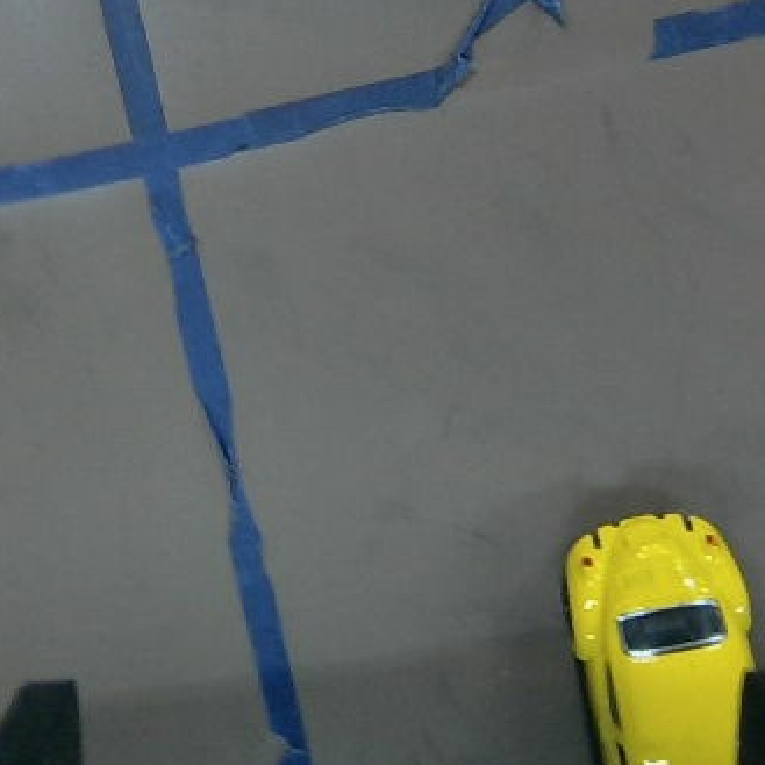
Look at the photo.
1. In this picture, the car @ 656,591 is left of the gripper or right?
right
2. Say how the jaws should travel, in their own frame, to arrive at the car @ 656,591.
right by 7.2 cm, down by 2.3 cm, forward by 11.2 cm
